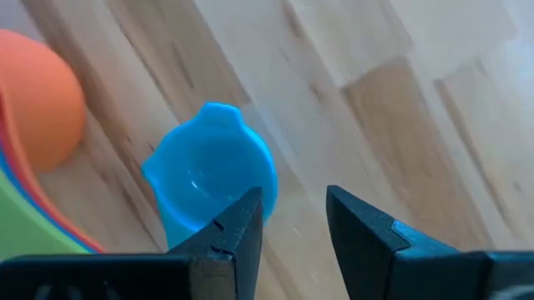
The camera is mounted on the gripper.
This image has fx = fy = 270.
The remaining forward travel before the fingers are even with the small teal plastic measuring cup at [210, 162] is 0.029 m.
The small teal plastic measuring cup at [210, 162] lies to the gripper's left.
